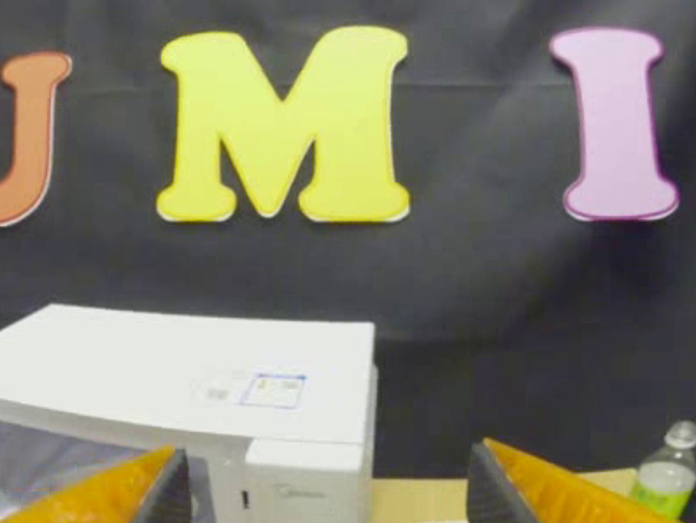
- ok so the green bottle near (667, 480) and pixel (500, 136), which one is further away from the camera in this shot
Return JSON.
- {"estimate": "pixel (500, 136)"}
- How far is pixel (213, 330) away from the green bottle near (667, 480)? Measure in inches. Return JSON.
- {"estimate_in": 19.8}
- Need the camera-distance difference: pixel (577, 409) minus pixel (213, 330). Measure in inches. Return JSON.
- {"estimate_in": 5.9}
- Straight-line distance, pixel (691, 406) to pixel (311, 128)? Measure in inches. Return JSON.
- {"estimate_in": 29.8}
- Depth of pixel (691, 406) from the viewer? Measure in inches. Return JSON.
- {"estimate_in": 29.2}
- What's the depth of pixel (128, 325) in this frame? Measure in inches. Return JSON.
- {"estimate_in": 24.4}
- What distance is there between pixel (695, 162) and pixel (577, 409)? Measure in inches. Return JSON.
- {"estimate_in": 17.4}
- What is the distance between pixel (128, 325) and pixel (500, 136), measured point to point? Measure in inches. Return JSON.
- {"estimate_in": 21.5}
